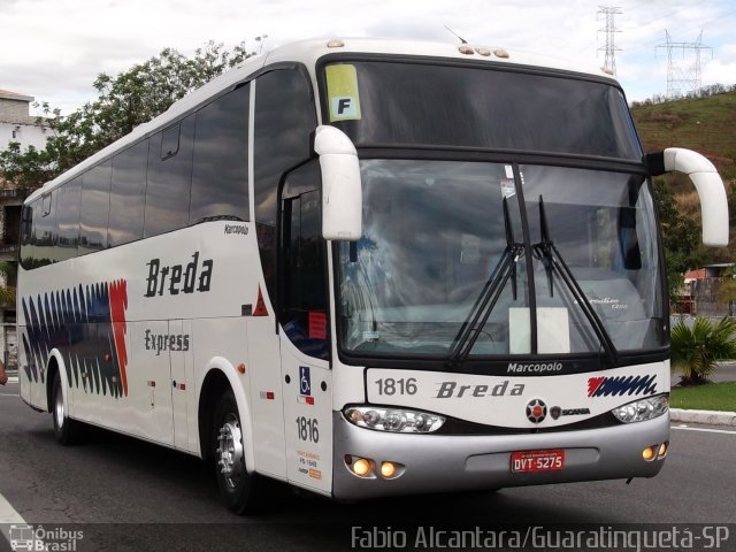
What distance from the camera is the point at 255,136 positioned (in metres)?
8.35

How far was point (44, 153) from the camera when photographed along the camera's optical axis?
47844mm

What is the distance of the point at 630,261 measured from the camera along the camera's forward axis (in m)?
7.63

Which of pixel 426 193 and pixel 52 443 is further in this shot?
pixel 52 443

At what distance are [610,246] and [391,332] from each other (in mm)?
1741

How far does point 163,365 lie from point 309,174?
3.75 m

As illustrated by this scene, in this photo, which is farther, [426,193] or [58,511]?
[58,511]

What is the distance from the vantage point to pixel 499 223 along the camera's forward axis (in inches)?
282

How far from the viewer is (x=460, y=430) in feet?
22.4

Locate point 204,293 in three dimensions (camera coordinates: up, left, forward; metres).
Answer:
(-0.15, 1.36, 9.24)

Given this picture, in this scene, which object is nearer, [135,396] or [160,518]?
[160,518]

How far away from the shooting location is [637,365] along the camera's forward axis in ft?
24.3

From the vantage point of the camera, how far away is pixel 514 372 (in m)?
6.96

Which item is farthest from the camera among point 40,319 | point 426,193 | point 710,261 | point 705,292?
point 710,261

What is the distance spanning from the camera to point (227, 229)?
8.78 m

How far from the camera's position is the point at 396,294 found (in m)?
6.88

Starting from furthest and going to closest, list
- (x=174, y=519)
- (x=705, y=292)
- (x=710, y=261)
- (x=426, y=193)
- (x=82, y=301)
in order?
(x=710, y=261) > (x=705, y=292) > (x=82, y=301) > (x=174, y=519) > (x=426, y=193)

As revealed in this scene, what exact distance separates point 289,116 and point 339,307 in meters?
1.62

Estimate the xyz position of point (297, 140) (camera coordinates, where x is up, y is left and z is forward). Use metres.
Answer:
(0.92, 0.48, 7.57)

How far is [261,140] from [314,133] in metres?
1.29

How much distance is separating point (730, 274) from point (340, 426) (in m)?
21.0

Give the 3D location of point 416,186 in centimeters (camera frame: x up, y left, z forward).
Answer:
(57, -31, 711)

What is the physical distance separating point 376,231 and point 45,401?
33.0 feet
